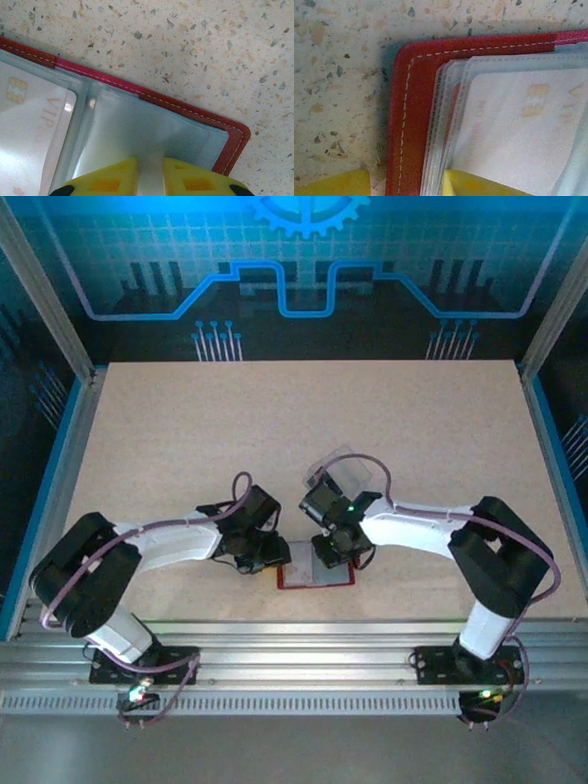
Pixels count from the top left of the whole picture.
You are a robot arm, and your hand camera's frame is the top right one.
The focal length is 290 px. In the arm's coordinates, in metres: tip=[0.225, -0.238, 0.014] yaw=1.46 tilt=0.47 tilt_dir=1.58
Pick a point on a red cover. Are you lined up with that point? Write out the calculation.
Red cover: pixel (405, 145)
Where the gripper would land: (402, 179)
Gap right in the image: about 0.002 m
Gap up in the image: about 0.013 m
Image right, in the arm's axes = (cos(yaw), sin(yaw)) = (cos(1.46), sin(1.46)) = (0.111, 0.994)
Image up, in the arm's axes = (-sin(yaw), cos(yaw)) = (-0.994, 0.111)
Move = gap right * image right + gap up * image up = 0.002 * (0.111, 0.994) + 0.013 * (-0.994, 0.111) = (-0.013, 0.003) m
New position = tip + move = (0.225, -0.238) + (-0.013, 0.003) = (0.212, -0.235) m
Length of the move = sqrt((-0.013)^2 + 0.003^2) = 0.013 m
Lined up (within 0.02 m)? 0.013 < 0.02, so yes
